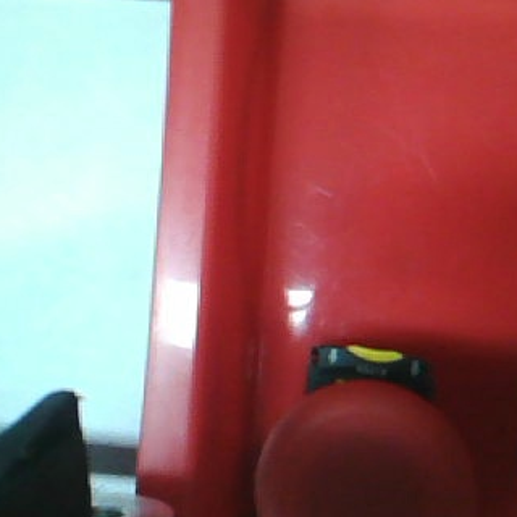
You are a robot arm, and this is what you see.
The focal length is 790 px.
Prompt: For the TCP to reach the red tray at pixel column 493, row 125, what translation is needed in the TCP frame? A rough figure will do. Say it as you would aloud.
Response: five centimetres right, then two centimetres up, then twelve centimetres forward

